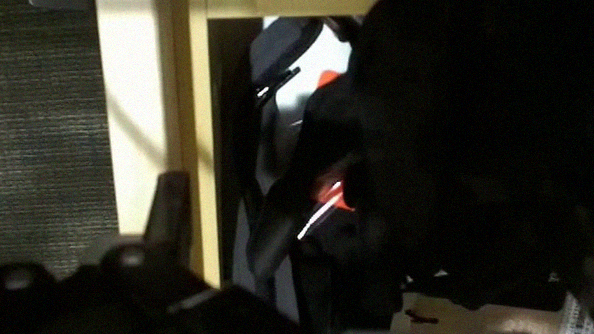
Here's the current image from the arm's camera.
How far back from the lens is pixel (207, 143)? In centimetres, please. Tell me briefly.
Pixel (207, 143) is at a depth of 23.6 cm.
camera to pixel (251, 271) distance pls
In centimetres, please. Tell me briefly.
From the viewpoint of this photo, pixel (251, 271) is 27.3 cm away.
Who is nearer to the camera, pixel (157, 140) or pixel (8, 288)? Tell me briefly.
Looking at pixel (157, 140) and pixel (8, 288), the camera sits closer to pixel (8, 288).
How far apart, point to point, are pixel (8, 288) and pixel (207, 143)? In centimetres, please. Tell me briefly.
Pixel (207, 143) lies at a distance from pixel (8, 288) of about 13.8 cm.
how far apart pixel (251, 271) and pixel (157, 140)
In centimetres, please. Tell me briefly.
The 3D distance between pixel (251, 271) and pixel (157, 140) comes to 9.0 cm.
